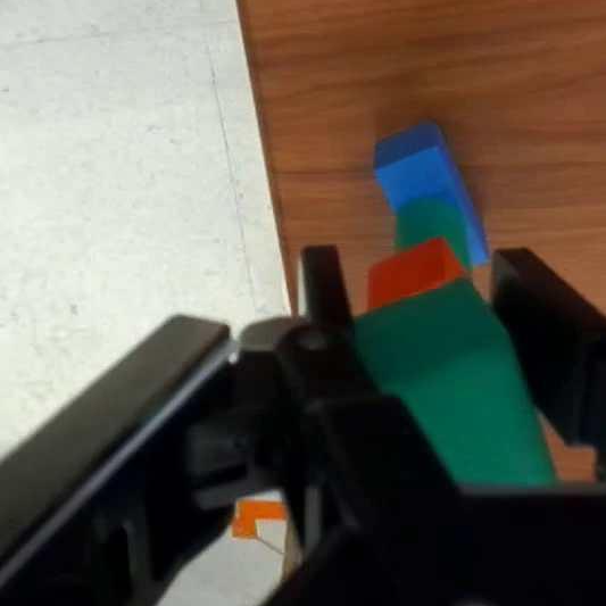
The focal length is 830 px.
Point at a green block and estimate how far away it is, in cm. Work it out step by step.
Location: (430, 220)
Opposite edges: (396, 218), (466, 237)
Apparent size = √((466 - 396)² + (237 - 218)²) = 73 px
Actual size ≈ 2.9 cm
Distance from the camera = focal length × actual size / apparent size = 830 × 2.9 / 73 = 33.0 cm
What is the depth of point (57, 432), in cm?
10.3
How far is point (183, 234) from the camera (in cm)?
125.8
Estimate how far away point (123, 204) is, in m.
1.250
